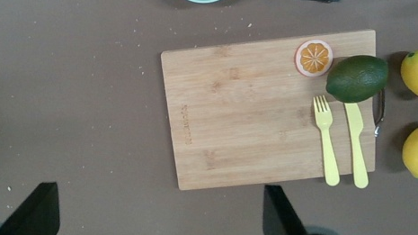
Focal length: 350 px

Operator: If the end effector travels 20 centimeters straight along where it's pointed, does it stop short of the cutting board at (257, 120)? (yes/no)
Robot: yes
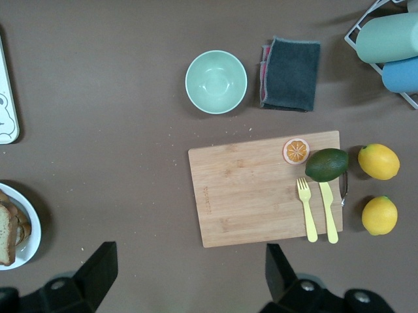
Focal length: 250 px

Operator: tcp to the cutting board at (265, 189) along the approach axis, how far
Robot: Close to 39.7 centimeters.
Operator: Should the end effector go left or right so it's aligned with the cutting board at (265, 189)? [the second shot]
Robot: Right, I think.
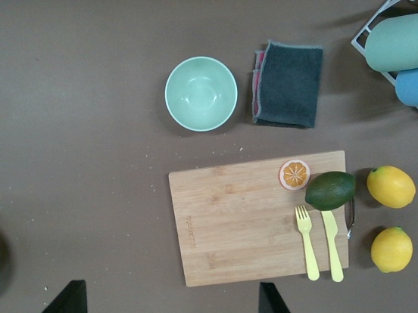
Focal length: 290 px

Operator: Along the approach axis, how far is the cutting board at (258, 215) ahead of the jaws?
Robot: About 39.3 centimeters along the axis.
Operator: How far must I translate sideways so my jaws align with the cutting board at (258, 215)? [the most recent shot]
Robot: Maybe 13.6 centimeters to the right.
